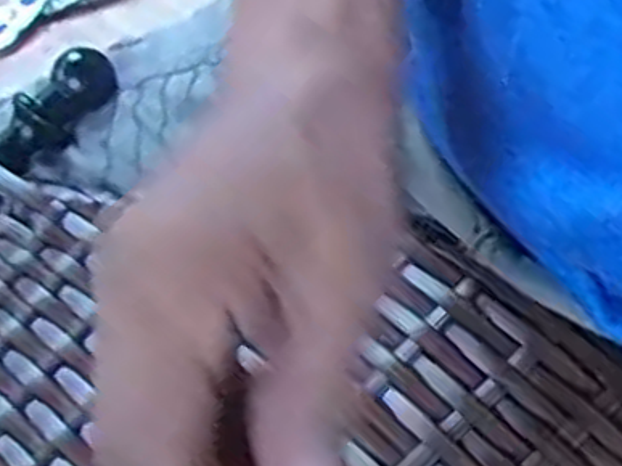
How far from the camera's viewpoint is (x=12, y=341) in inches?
14.94

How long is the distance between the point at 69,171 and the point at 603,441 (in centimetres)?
23.1

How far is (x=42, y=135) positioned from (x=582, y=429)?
0.24 metres

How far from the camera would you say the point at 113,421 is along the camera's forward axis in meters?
0.24

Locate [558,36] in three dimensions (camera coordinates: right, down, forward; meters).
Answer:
(0.059, -0.047, 0.252)

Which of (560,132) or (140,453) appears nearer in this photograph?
(140,453)

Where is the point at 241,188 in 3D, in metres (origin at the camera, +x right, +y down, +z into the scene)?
(-0.015, -0.010, 0.239)

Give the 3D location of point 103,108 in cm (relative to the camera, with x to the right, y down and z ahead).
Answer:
(-8.0, -4.9, 43.0)

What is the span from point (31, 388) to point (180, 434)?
159 mm

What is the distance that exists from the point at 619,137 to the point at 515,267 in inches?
2.98

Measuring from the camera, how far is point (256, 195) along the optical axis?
0.778 ft

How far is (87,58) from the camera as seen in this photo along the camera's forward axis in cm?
43.4

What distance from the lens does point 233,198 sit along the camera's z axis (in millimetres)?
237

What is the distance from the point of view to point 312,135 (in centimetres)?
23.7

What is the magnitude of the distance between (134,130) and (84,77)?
0.110 feet

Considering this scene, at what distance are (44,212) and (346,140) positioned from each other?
0.621 ft

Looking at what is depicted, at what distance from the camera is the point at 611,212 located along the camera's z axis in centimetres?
25.2

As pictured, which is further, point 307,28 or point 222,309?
point 307,28

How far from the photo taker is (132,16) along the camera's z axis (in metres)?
0.68

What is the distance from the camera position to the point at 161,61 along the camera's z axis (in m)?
0.43

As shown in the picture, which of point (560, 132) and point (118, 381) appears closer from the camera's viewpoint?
point (118, 381)
